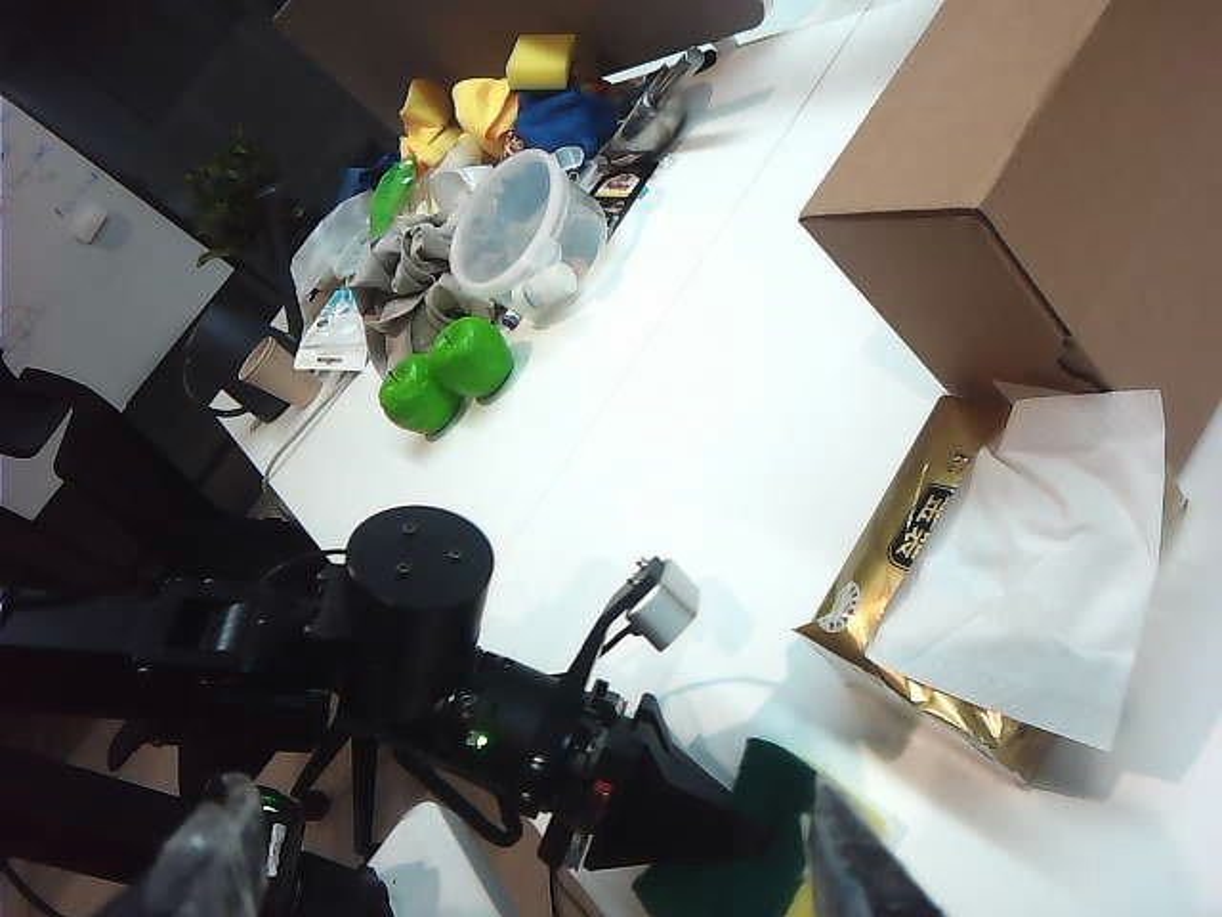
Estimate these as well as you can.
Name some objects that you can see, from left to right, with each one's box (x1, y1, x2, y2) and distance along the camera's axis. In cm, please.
- green plant: [185, 128, 277, 266]; 157.8 cm
- brown paper cup: [239, 336, 321, 407]; 135.0 cm
- blue cloth: [332, 153, 399, 208]; 155.4 cm
- gray cloth: [349, 216, 495, 374]; 99.9 cm
- yellow cloth: [399, 78, 460, 168]; 141.2 cm
- yellow sponge: [399, 78, 453, 134]; 140.7 cm
- clear plastic container: [451, 149, 607, 311]; 95.2 cm
- yellow cloth: [453, 78, 517, 157]; 116.1 cm
- yellow sponge: [506, 34, 577, 90]; 106.4 cm
- blue cloth: [514, 90, 617, 157]; 103.9 cm
- gold snack package: [798, 395, 1052, 781]; 37.3 cm
- cardboard box: [802, 0, 1222, 468]; 28.7 cm
- white paper tissue: [867, 392, 1165, 749]; 32.3 cm

